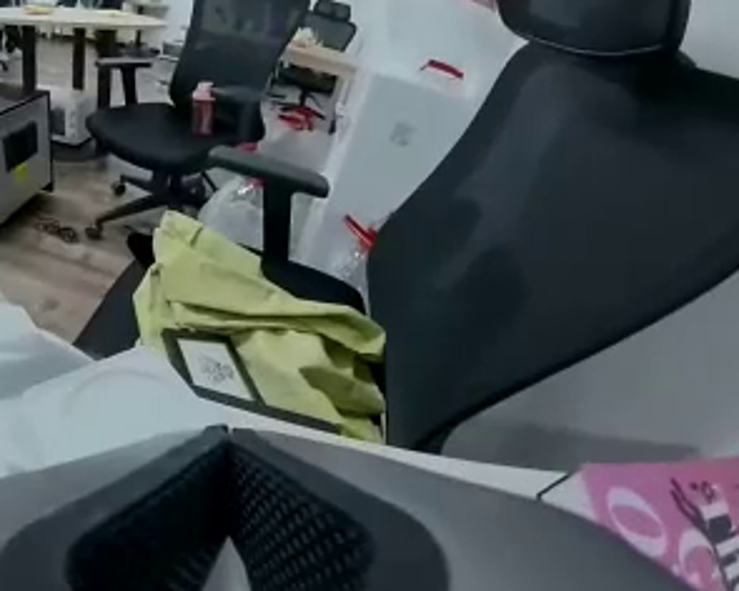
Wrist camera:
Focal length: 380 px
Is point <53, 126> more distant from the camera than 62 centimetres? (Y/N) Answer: Y
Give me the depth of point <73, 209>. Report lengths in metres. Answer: 1.264 metres
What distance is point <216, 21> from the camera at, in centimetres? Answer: 119.3 centimetres
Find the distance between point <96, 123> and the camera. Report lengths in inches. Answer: 39.3 inches
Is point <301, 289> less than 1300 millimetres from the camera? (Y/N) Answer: Y
